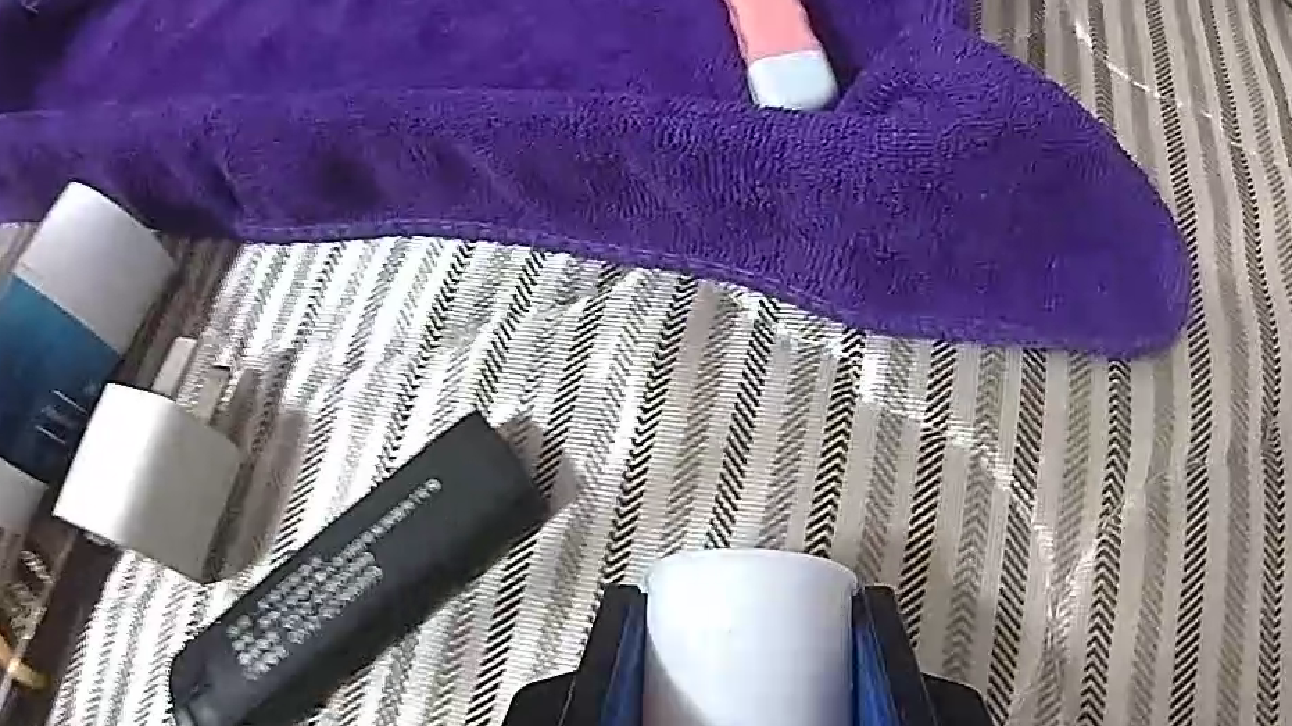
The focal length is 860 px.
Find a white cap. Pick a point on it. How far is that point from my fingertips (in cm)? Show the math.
Where the fingertips would meet: at (757, 630), depth ≈ 12.9 cm
White cap: at (788, 79), depth ≈ 15.4 cm
Forward = object depth - fingertip depth = 15.4 - 12.9 = 2.5 cm
Right of the fingertips ≈ 0.6 cm
Down from the fingertips ≈ -9.6 cm
Straight-line distance = sqrt(forward^2 + right^2 + down^2) = sqrt(2.5^2 + 0.6^2 + (-9.6)^2) = 9.9 cm
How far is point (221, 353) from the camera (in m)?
0.157
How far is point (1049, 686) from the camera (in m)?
0.118
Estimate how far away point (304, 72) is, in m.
0.185
